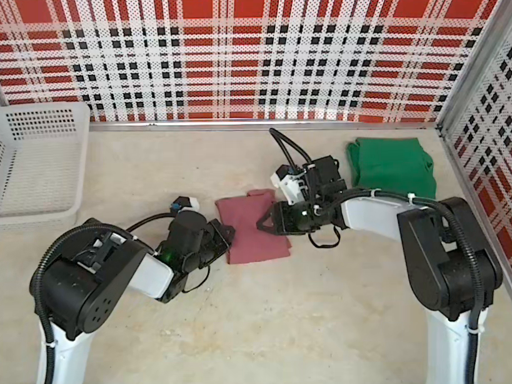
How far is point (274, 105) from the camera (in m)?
1.268
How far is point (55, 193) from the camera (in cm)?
109.3
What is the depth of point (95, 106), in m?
1.255
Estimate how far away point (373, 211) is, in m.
0.686
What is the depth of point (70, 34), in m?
1.063
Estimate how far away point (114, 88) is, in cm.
120.6
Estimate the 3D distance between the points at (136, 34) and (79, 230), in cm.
63.9
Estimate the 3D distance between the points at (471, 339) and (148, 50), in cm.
87.6
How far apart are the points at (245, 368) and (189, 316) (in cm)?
14.3
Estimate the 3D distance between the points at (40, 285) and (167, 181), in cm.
60.1
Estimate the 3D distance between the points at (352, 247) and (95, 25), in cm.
76.4
